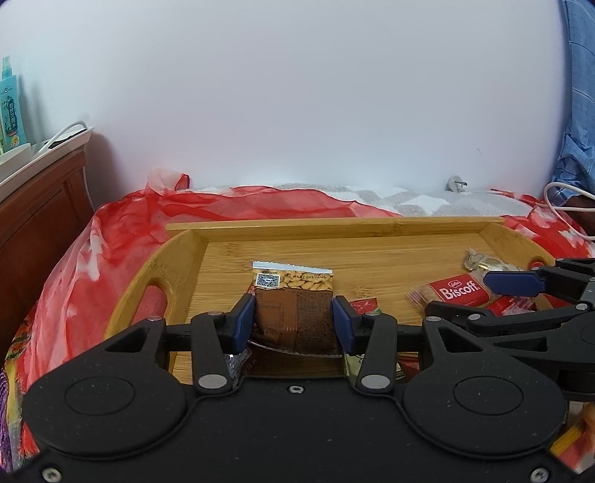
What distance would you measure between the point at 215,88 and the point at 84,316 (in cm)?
34.2

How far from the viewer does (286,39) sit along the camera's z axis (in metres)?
0.32

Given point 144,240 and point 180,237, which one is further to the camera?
point 144,240

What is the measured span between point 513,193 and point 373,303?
0.49m

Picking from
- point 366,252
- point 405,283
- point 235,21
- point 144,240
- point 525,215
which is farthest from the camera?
point 525,215

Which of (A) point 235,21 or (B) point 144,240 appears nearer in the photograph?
(B) point 144,240

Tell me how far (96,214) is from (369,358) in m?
0.40

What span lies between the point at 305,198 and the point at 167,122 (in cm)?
25.1

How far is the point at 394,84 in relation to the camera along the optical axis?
1.187 ft

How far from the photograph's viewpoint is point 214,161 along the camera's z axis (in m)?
0.42

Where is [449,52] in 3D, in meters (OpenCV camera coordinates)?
(0.246, -0.292, 0.323)

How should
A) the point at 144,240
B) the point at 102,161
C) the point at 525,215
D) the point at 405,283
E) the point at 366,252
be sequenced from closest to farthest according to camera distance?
the point at 405,283
the point at 366,252
the point at 144,240
the point at 525,215
the point at 102,161

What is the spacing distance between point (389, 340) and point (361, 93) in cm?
38.6

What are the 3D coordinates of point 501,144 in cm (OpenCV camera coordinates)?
(39.9, -17.4, 41.0)

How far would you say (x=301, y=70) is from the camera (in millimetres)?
350

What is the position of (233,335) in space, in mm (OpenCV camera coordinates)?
(-24, 38, 98)

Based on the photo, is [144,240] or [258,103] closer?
[144,240]

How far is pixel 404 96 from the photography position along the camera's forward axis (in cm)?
37.2

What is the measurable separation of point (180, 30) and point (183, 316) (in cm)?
38.6

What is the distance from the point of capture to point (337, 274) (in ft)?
0.72

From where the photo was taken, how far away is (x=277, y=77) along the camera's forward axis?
354 mm

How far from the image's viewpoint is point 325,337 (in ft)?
0.43

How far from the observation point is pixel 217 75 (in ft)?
1.13
